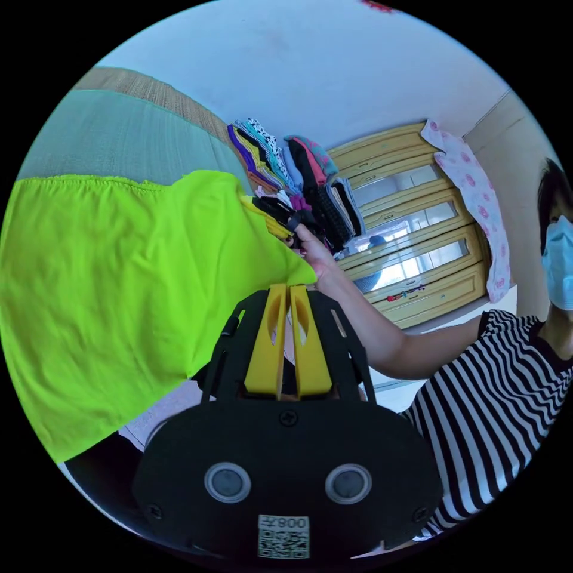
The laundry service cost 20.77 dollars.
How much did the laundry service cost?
The laundry service cost 20.77 dollars.
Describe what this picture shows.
A person in a striped top and a face mask is in a room with a bright garment, a pile of folded clothes and a cabinet, seen from behind a gripper.
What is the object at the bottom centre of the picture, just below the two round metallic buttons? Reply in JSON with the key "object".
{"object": "QR code label"}
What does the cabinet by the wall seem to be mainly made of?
Wood, with glass-like panels
Quick one: depth of the yellow wooden cabinet at (411, 239)? (in cm) A rough figure will do.
The yellow wooden cabinet at (411, 239) sits 130 centimeters from the camera.
